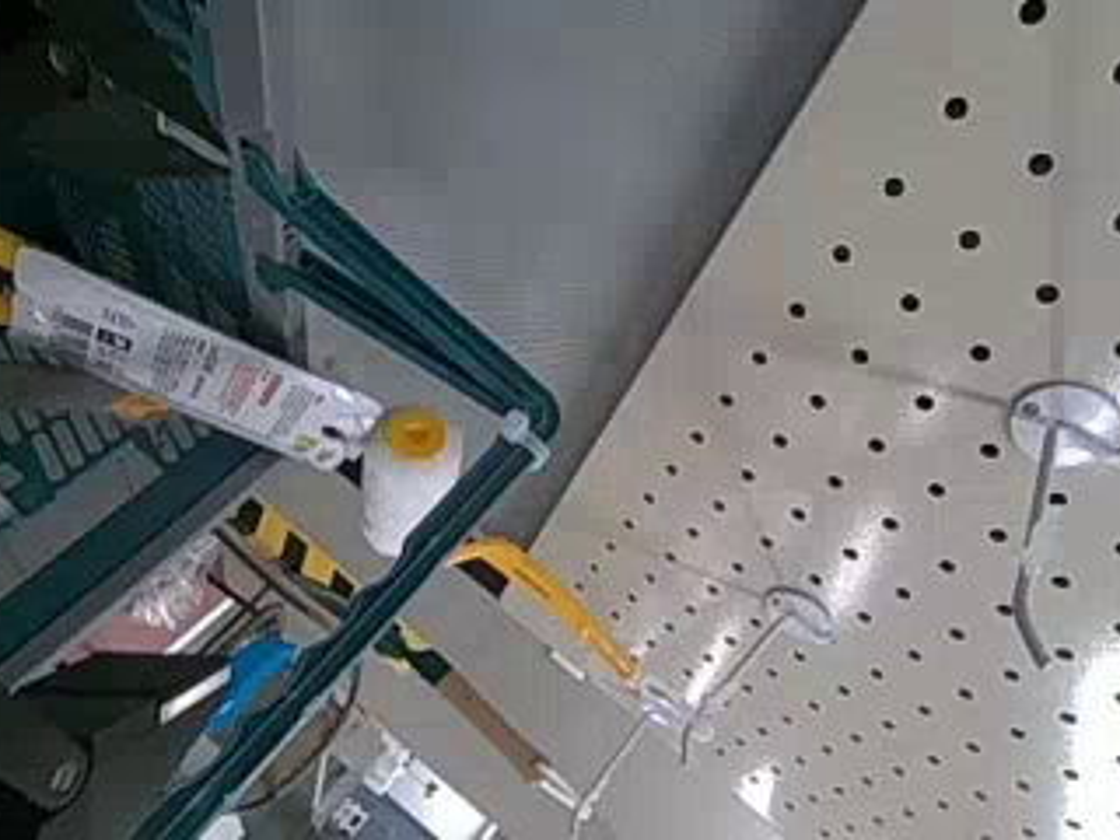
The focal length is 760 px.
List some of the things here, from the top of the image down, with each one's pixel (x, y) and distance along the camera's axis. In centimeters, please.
white paint roller: [414, 456], 31.5 cm
yellow handle tool: [509, 558], 35.0 cm
metal pegboard hook: [792, 610], 38.5 cm
metal pegboard hook: [659, 705], 51.5 cm

